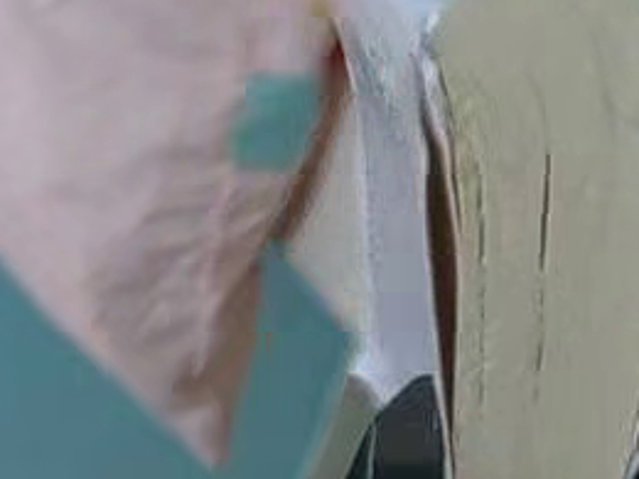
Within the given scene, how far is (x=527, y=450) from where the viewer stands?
0.232ft

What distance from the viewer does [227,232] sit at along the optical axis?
16.41 inches

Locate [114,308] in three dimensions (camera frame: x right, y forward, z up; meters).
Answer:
(-0.083, 0.419, -0.029)

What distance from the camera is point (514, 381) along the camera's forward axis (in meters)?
0.069

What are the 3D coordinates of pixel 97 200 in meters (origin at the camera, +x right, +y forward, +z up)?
(-0.081, 0.383, 0.014)

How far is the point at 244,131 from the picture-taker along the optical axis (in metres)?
0.387

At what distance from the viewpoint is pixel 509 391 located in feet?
0.228

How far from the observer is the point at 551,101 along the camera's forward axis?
0.066 meters

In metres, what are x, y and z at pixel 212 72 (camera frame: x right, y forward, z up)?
(-0.037, 0.364, 0.059)

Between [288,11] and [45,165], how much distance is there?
0.104 m

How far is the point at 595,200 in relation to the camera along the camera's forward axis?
67 mm

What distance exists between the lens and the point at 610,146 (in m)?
0.067

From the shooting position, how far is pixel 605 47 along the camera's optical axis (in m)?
0.068

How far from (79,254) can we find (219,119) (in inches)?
3.08

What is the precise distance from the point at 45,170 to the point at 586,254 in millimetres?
328
